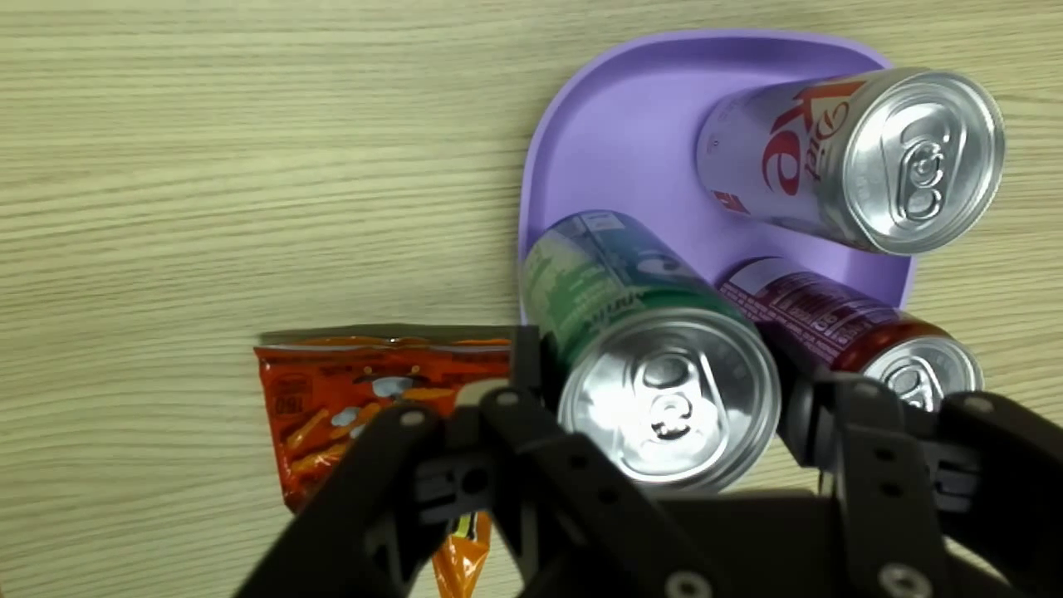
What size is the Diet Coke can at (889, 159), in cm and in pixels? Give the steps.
True size ≈ 10.8 cm
Opposite edges: (699, 135), (1000, 173)
Apparent size = √((1000 - 699)² + (173 - 135)²) = 303 px
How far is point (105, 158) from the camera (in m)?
0.241
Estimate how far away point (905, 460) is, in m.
0.091
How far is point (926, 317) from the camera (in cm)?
32.8
